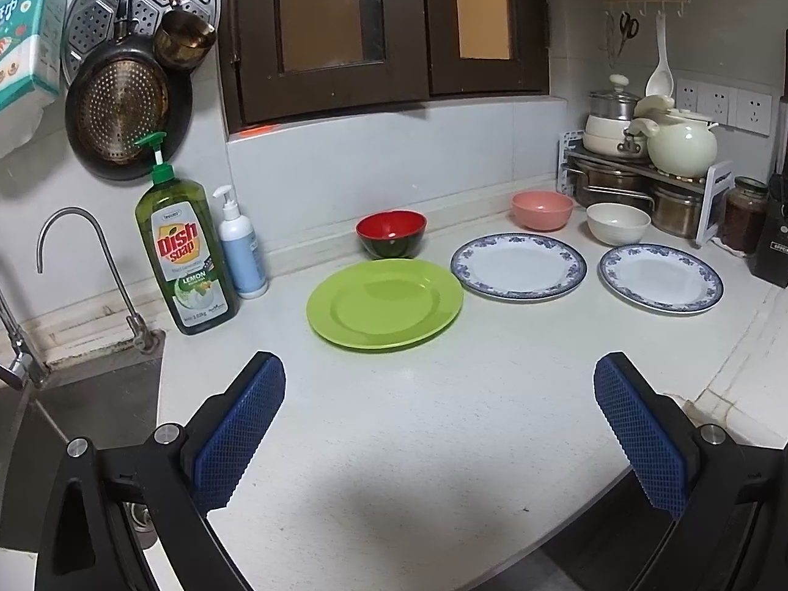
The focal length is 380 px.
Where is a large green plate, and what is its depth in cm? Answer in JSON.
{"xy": [377, 305], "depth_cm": 52.6}
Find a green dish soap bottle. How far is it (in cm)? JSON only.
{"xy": [173, 216], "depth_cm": 40.5}
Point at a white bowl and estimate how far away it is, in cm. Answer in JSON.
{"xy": [608, 230], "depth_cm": 63.1}
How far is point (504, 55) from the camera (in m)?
0.813
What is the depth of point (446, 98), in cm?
75.6
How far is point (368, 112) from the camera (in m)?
0.628
